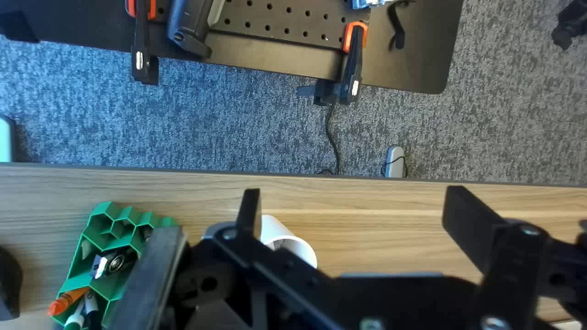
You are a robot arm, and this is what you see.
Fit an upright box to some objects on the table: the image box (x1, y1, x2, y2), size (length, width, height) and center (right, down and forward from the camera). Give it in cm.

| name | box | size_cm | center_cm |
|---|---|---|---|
| black plastic object | [340, 26, 364, 105] | [9.8, 1.8, 7.0] | [7.0, -13.1, 44.9] |

